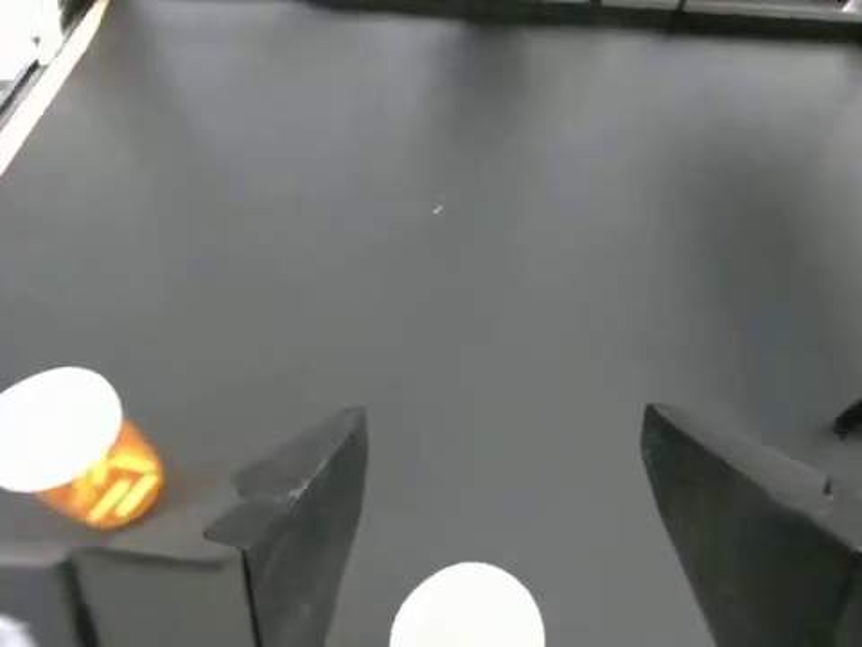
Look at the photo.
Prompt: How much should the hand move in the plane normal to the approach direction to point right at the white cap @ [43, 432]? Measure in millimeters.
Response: Left: 159 mm; down: 55 mm

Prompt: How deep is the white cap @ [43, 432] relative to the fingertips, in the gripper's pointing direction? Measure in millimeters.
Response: 88 mm

